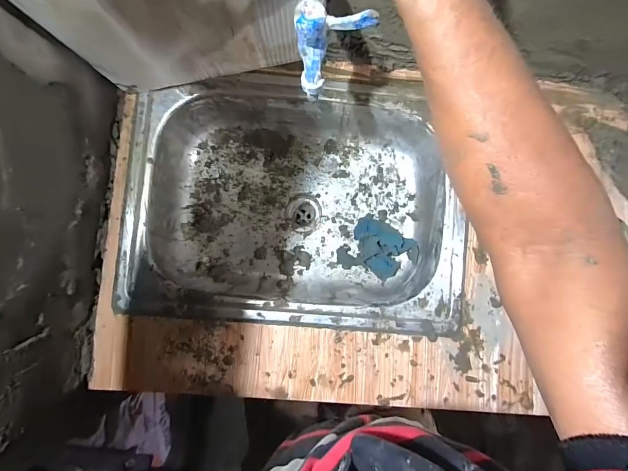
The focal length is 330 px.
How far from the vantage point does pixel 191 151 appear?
2.115ft

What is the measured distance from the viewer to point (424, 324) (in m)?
0.514

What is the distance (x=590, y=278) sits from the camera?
20.7 centimetres

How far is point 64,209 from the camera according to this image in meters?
0.448

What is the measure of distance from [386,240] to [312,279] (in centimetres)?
16.3

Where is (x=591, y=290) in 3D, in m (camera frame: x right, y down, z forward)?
(0.178, 0.035, 0.204)

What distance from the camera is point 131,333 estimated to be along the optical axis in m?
0.519

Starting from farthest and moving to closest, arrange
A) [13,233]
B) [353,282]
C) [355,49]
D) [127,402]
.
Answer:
[127,402] > [353,282] > [355,49] > [13,233]

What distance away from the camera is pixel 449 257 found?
526 millimetres

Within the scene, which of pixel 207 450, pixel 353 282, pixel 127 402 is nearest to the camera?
pixel 353 282

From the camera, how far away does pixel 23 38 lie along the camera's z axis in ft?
1.240

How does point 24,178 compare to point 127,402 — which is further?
point 127,402

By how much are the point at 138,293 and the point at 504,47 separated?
54.8 cm

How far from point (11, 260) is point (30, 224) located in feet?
0.149

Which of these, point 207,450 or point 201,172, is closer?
point 201,172

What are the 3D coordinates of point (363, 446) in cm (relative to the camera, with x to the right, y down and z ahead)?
(4.1, 17.2, 26.8)

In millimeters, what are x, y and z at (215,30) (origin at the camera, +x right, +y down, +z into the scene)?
(-125, -264, 436)

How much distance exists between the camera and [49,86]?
16.30 inches

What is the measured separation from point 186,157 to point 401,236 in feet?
1.427

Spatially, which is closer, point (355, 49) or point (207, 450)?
point (355, 49)

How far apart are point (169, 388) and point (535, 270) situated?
0.521 metres

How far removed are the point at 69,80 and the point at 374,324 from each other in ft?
1.752

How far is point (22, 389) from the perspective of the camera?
1.350 feet
